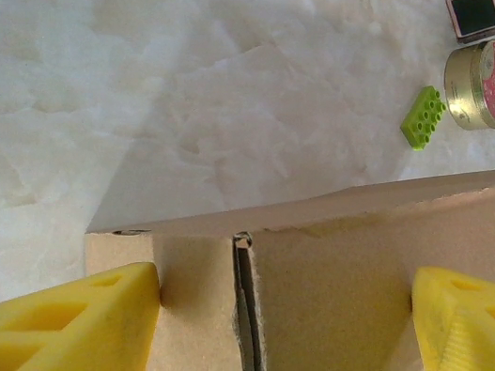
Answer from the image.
Turned upside down, would this picture show the green brick seen at x=423, y=117 on the gripper's left? Yes.
If someone wants the gripper to back off from the green brick seen at x=423, y=117, which way, left or right, should they move it in the camera's view? Left.
